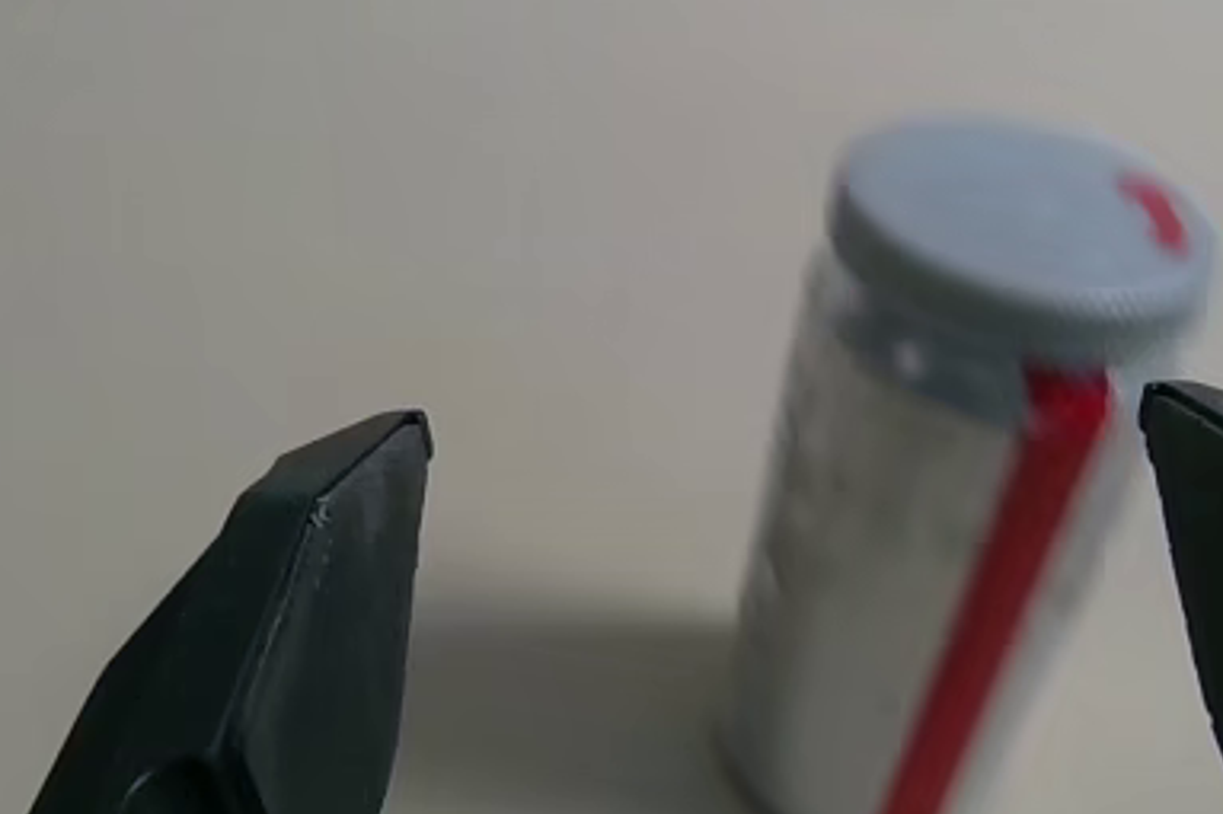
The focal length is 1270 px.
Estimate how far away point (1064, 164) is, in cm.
15.9
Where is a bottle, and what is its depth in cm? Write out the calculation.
Pixel: (965, 486)
Edges: (774, 441), (1105, 537)
Span in pixels = √((1105 - 774)² + (537 - 441)²) = 345 px
Physical span ≈ 4.6 cm
Depth = focal length × physical span / span in pixels = 1270 × 4.6 / 345 = 16.9 cm
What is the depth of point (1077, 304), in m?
0.144
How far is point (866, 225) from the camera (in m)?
0.148
